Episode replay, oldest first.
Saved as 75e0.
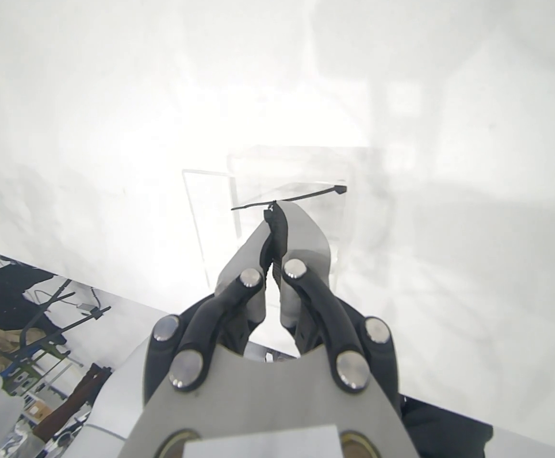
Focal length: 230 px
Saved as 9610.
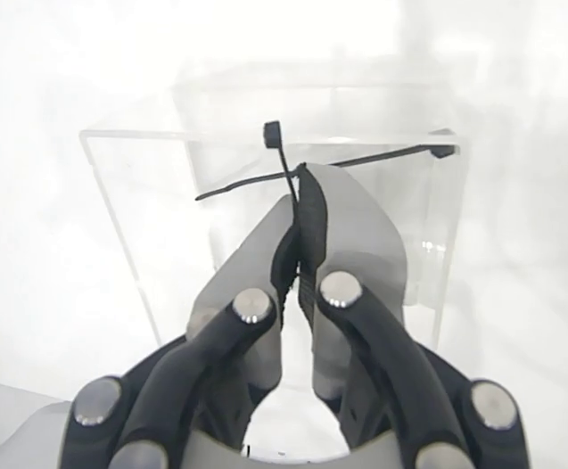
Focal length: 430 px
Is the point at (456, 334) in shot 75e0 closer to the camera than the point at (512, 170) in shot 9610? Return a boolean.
false
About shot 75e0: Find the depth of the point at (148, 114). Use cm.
~15.7 cm
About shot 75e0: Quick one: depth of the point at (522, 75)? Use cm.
~8.8 cm
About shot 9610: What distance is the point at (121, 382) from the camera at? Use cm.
~7.9 cm
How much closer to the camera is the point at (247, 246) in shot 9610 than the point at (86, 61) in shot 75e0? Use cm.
4.6 cm
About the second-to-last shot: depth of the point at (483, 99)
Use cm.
~9.6 cm
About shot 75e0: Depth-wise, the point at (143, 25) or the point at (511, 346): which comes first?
the point at (143, 25)
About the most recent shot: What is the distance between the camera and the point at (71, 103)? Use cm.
~14.6 cm
